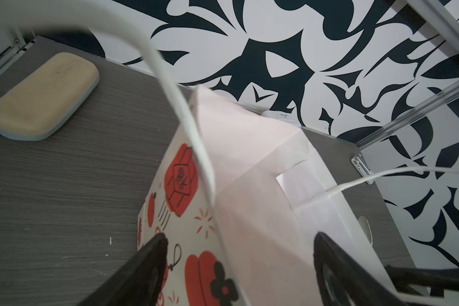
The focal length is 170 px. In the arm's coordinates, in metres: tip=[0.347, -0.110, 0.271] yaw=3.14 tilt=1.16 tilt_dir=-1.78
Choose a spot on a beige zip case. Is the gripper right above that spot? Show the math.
Beige zip case: pixel (43, 94)
Spot straight below the gripper: (169, 272)
Offset right in the picture: about -0.257 m
Offset up in the picture: about 0.223 m
Picture right, in the arm's axes = (cos(yaw), sin(yaw)) = (cos(3.14), sin(3.14)) = (-1.000, 0.002)
Picture up, in the arm's axes = (-sin(yaw), cos(yaw)) = (-0.002, -1.000)
Move = offset right * picture right + offset up * picture up = -0.257 * (-1.000, 0.002) + 0.223 * (-0.002, -1.000) = (0.257, -0.224) m
New position = tip + move = (0.347, -0.110) + (0.257, -0.224) = (0.604, -0.334) m
Distance to move = sqrt(0.257^2 + (-0.224)^2) = 0.341 m
Lined up (within 0.02 m)? 0.341 >= 0.02, so no
